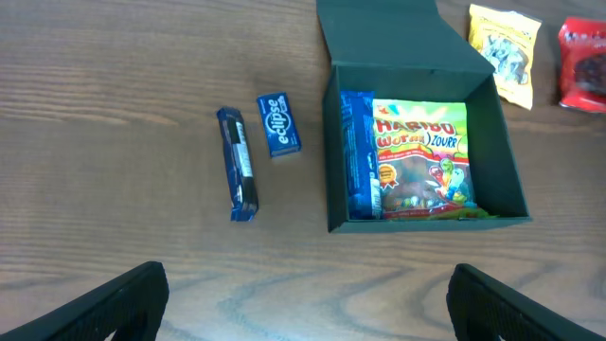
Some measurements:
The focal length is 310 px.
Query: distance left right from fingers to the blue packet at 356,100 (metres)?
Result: 0.063 to the right
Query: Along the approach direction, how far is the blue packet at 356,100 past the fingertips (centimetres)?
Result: 30.9
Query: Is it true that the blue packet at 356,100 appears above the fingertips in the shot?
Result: yes
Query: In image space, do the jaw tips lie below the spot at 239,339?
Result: no
